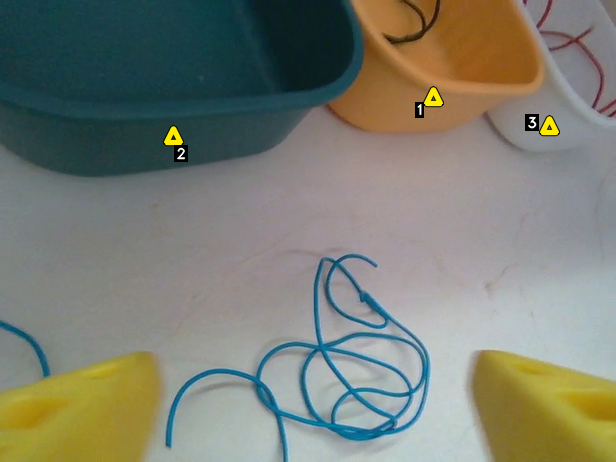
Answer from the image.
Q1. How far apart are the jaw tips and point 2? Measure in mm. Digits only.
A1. 96

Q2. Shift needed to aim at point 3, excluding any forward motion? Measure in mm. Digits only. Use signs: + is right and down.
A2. 179, -21

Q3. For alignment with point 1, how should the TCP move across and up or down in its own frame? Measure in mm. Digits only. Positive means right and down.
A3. 64, -49

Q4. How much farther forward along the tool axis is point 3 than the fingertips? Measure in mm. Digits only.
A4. 223

